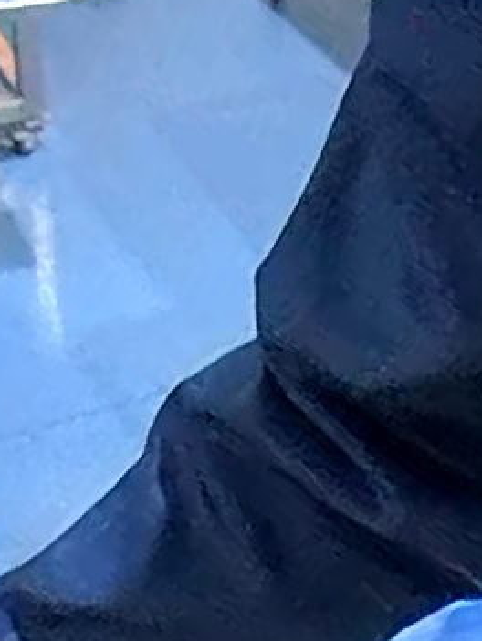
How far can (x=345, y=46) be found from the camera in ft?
9.039

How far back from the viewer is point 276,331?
338 mm

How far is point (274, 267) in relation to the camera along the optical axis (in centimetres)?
33.9

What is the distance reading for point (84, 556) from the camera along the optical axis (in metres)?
0.387

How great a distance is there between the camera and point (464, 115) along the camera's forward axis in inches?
10.99

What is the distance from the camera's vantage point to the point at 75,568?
38.4 centimetres
